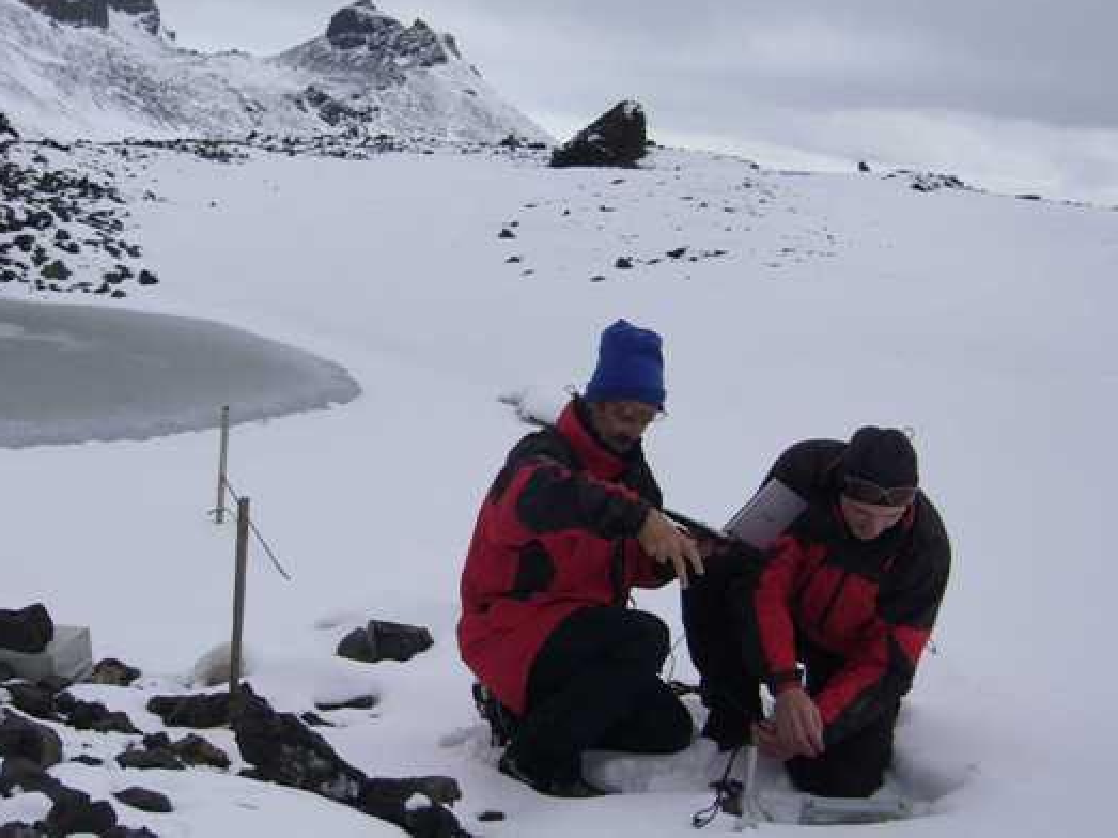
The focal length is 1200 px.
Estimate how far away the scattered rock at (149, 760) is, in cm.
375.8
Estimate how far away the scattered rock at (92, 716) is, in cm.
441.0
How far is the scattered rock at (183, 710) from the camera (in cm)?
453.1
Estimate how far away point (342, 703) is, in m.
4.98
